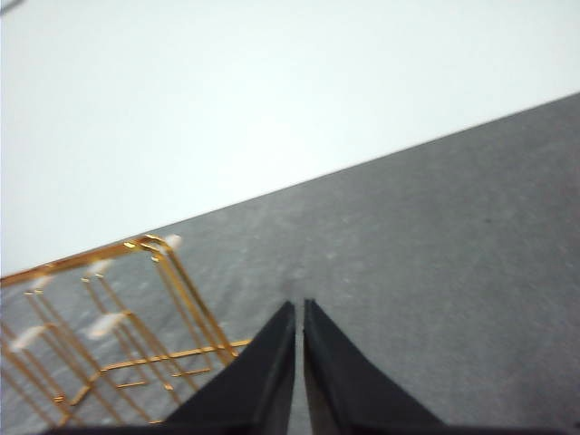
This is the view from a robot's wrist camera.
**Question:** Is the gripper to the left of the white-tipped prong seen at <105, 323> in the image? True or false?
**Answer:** False.

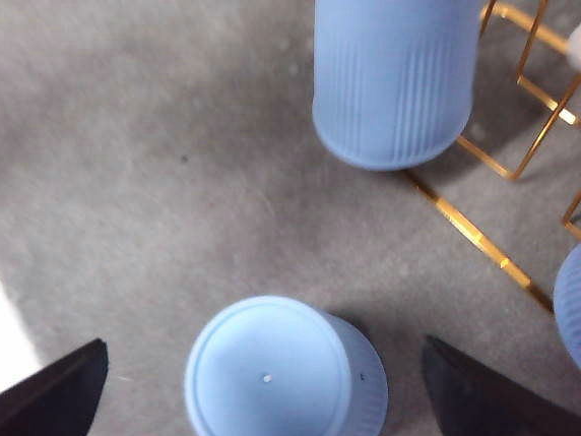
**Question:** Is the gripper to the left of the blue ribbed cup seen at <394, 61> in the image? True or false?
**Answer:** True.

